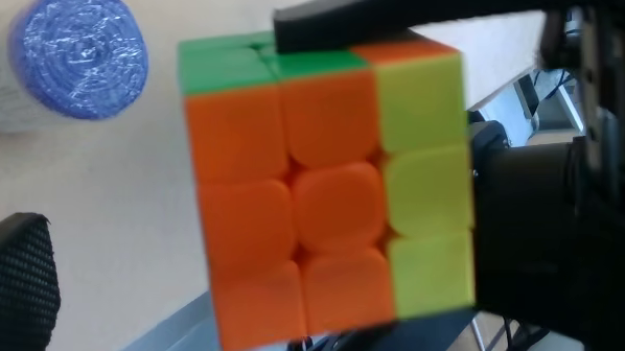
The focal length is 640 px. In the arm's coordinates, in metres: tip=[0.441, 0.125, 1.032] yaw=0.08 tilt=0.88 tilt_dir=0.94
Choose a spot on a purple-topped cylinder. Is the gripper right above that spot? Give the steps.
Purple-topped cylinder: pixel (74, 53)
Where the gripper would land: (251, 252)
Offset right in the picture ≈ 0.016 m (measured in the arm's xy plane; from this camera angle, the point appears left of the landing spot)
Offset up in the picture ≈ 0.087 m
Picture right, in the arm's axes = (cos(yaw), sin(yaw)) = (cos(0.08), sin(0.08)) = (0.997, 0.080)
Picture up, in the arm's axes = (-sin(yaw), cos(yaw)) = (-0.080, 0.997)
Move = offset right · picture right + offset up · picture up = 0.016 · (0.997, 0.080) + 0.087 · (-0.080, 0.997) = (0.009, 0.088) m
New position = tip + move = (0.441, 0.125) + (0.009, 0.088) = (0.450, 0.213) m
Length of the move = √(0.009² + 0.088²) = 0.088 m
Lined up (within 0.02 m)? 0.088 ≥ 0.02, so no
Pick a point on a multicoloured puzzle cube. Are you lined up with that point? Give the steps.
Multicoloured puzzle cube: pixel (317, 186)
Where the gripper would land: (251, 252)
Offset right in the picture ≈ 0.009 m
Offset up in the picture ≈ 0.013 m
Picture right, in the arm's axes = (cos(yaw), sin(yaw)) = (cos(0.08), sin(0.08)) = (0.997, 0.080)
Picture up, in the arm's axes = (-sin(yaw), cos(yaw)) = (-0.080, 0.997)
Move = offset right · picture right + offset up · picture up = 0.009 · (0.997, 0.080) + 0.013 · (-0.080, 0.997) = (0.008, 0.014) m
New position = tip + move = (0.441, 0.125) + (0.008, 0.014) = (0.449, 0.139) m
Length of the move = √(0.008² + 0.014²) = 0.016 m
Lined up (within 0.02 m)? 0.016 < 0.02, so yes
